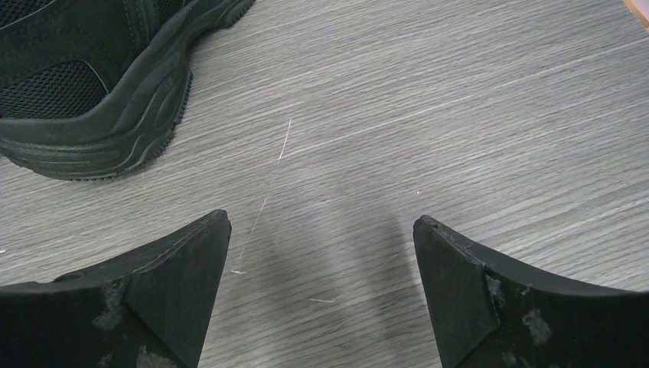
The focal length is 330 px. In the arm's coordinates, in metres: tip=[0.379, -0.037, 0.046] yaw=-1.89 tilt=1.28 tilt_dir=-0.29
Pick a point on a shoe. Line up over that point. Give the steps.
Shoe: pixel (96, 73)
Where the gripper would land: (327, 240)
Error right in the picture ~ -0.104 m
Error up in the picture ~ 0.066 m
Picture right, in the arm's axes = (cos(yaw), sin(yaw)) = (cos(-1.89), sin(-1.89)) = (-0.314, -0.949)
Picture up, in the arm's axes = (-sin(yaw), cos(yaw)) = (0.949, -0.314)
Move = error right * picture right + error up * picture up = -0.104 * (-0.314, -0.949) + 0.066 * (0.949, -0.314) = (0.095, 0.078) m
Goal = tip + move = (0.379, -0.037) + (0.095, 0.078) = (0.474, 0.041) m
Distance to move = sqrt(0.095**2 + 0.078**2) = 0.123 m
Lined up already (within 0.02 m)? 0.123 >= 0.02, so no
